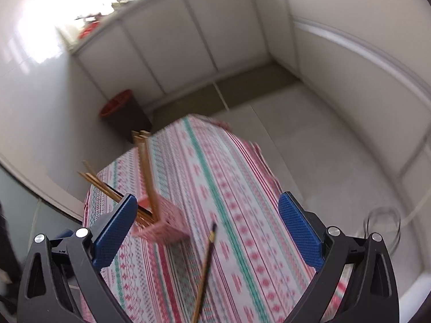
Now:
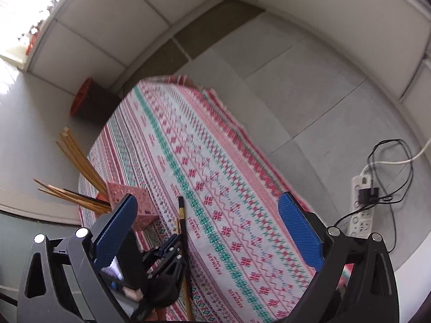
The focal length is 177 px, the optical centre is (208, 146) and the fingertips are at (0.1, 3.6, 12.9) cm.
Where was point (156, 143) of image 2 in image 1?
[201, 174]
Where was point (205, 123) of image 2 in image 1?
[251, 169]
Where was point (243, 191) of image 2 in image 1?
[276, 228]
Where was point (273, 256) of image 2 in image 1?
[290, 278]
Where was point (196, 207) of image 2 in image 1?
[231, 234]
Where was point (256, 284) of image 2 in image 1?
[270, 303]
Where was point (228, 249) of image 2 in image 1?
[253, 271]
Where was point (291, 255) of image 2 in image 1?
[304, 278]
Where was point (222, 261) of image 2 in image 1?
[244, 282]
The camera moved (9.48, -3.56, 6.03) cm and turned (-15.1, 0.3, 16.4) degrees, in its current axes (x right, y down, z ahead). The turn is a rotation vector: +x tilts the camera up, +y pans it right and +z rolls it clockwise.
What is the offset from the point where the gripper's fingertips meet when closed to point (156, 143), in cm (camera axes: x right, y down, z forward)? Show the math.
Same point in image 1: (201, 174)
Lens distortion: small
With the camera's turn undone = (201, 174) rotated by (15.1, -0.3, -16.4) degrees = (202, 129)
Disparity in x = 202 - 156 = 46 px
Pixels from centre = 202 - 208 = -6 px
Depth = (focal length × move right - pixels from centre × move ahead) / disparity = (177 × 9.48 - (-6) × 6.03) / 46 = (1677.96 - (-36.18)) / 46 = 1714.14 / 46 = 37.3 cm
Right of the camera ≈ -11.3 cm
Down from the camera ≈ -0.7 cm
Offset = (right, down, depth) - fingertips = (-11.3, -0.7, 37.3) - (0.1, 3.6, 12.9) = (-11.4, -4.3, 24.4) cm
Between the fingers? no
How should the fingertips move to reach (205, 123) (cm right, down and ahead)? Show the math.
Same point in image 1: (251, 169)
Lens distortion: small
With the camera's turn undone = (251, 169) rotated by (15.1, -0.3, -16.4) degrees = (249, 110)
Disparity in x = 249 - 205 = 44 px
Pixels from centre = 249 - 208 = 41 px
Depth = (focal length × move right - pixels from centre × move ahead) / disparity = (177 × 9.48 - 41 × 6.03) / 44 = (1677.96 - 247.23) / 44 = 1430.73 / 44 = 32.5 cm
Right of the camera ≈ -0.5 cm
Down from the camera ≈ -4.4 cm
Offset = (right, down, depth) - fingertips = (-0.5, -4.4, 32.5) - (0.1, 3.6, 12.9) = (-0.6, -8.0, 19.6) cm
Between the fingers? no
